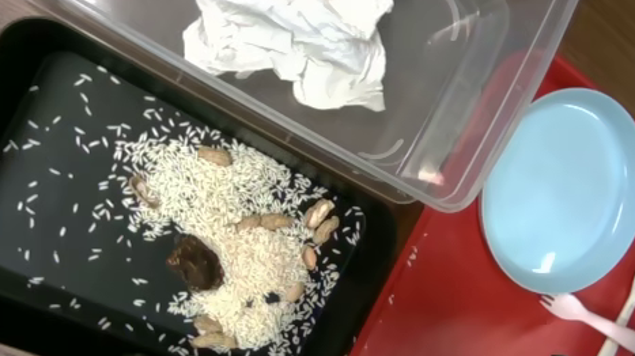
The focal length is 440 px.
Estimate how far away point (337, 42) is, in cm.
30.7
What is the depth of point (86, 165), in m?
0.29
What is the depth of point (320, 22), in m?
0.30
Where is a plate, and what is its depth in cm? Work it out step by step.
Position in the image: (563, 192)
Edges: (517, 283), (620, 105)
Apparent size = √((620 − 517)² + (283 − 105)²) = 206 px
Real size ≈ 18.6 cm
Depth = focal length × real size ÷ apparent size = 440 × 18.6 ÷ 206 = 39.7 cm
